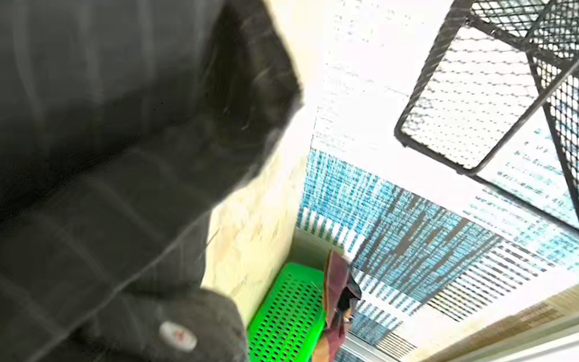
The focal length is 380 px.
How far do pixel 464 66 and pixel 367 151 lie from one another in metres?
0.15

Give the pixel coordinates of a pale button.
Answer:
(176, 337)

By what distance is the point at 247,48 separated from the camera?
0.10 m

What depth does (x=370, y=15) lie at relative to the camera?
324 mm

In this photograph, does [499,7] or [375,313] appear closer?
[499,7]

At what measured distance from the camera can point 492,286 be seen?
1.672 feet

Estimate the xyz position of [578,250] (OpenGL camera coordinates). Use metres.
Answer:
(0.310, -0.070, -0.395)

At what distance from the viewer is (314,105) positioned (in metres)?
0.36

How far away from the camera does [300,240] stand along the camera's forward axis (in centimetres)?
67.5

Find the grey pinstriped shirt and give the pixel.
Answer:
[12, 175]

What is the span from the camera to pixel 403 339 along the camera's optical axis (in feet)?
2.57

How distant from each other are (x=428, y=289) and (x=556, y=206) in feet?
0.89

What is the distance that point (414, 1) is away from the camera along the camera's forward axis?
0.30 metres

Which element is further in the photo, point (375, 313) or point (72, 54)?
point (375, 313)

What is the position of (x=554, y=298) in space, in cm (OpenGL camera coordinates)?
(33.4, -13.9, -46.1)

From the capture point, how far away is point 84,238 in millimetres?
72

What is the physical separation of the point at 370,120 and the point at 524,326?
0.39 meters

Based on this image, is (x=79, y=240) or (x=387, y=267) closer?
(x=79, y=240)

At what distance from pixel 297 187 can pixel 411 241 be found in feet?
0.63
